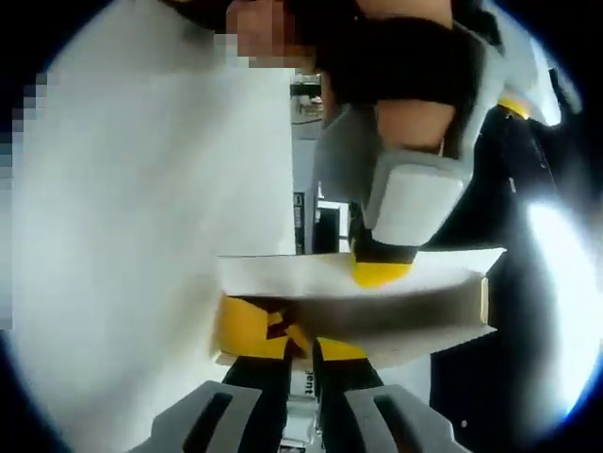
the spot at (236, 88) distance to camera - 10 centimeters
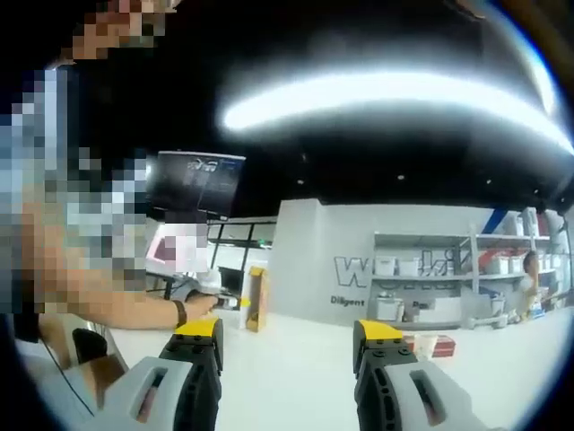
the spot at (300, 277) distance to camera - 287 centimeters
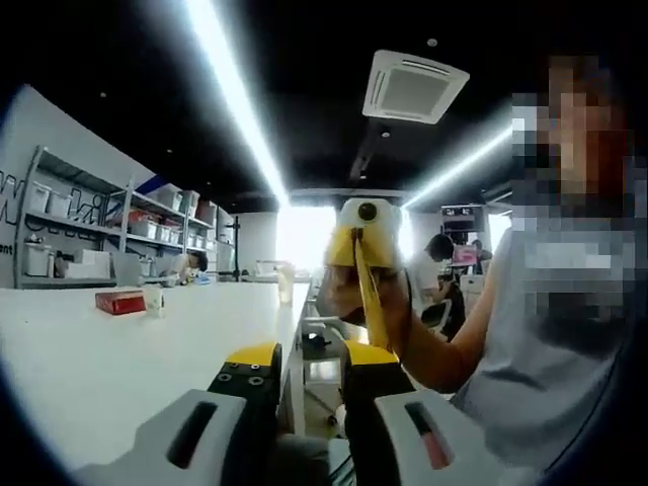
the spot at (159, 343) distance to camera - 32 centimeters
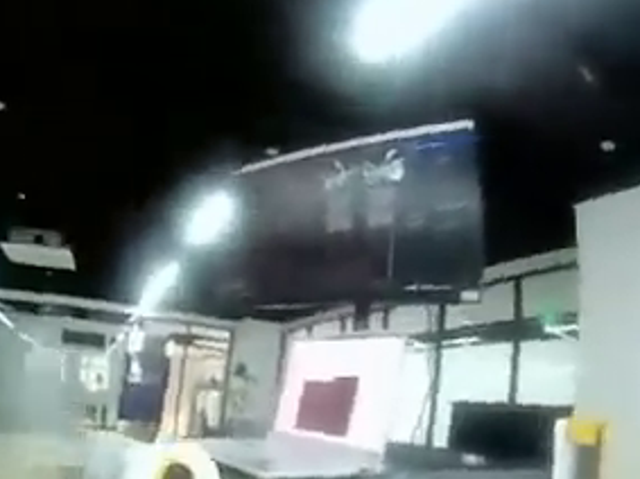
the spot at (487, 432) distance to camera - 336 centimeters
